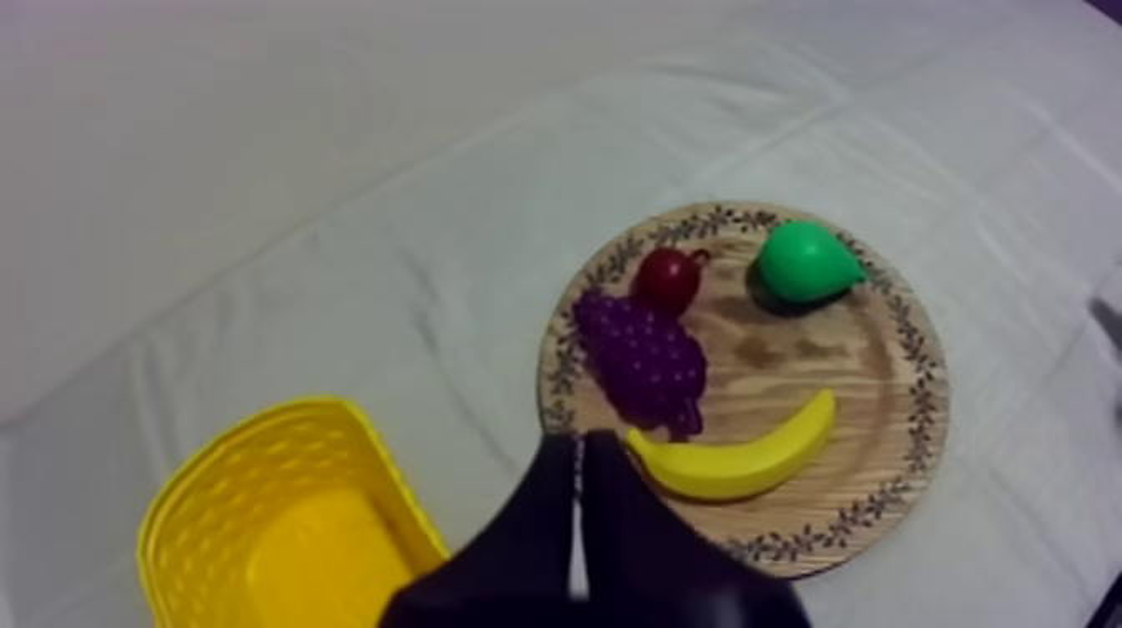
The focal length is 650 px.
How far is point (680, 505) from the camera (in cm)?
43.3
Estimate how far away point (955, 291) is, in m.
0.508
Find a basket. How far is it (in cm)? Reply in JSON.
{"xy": [289, 535], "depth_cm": 44.6}
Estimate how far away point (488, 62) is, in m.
0.621
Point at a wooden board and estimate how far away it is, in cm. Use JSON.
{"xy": [859, 349], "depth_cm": 48.7}
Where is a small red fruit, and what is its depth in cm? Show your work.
Location: (668, 279)
Edges: (641, 262), (696, 287)
Apparent size = √((696 − 641)² + (287 − 262)²) = 60 px
True size ≈ 4.7 cm
Depth = focal length × true size / apparent size = 650 × 4.7 / 60 = 50.9 cm
